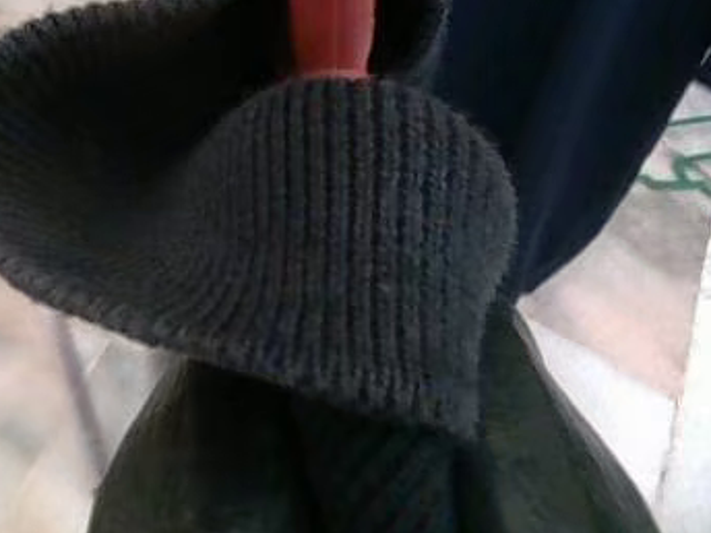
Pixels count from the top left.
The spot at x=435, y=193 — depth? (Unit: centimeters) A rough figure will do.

6 cm.

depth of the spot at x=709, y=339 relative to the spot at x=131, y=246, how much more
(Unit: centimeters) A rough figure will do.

87 cm.

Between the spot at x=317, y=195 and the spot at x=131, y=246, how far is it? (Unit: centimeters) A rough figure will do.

2 cm.

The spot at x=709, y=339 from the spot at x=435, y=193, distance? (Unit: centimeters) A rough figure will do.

95 cm.

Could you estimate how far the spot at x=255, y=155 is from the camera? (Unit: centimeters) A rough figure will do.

6 cm.

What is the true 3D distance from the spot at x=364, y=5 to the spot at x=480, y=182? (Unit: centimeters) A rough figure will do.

2 cm.

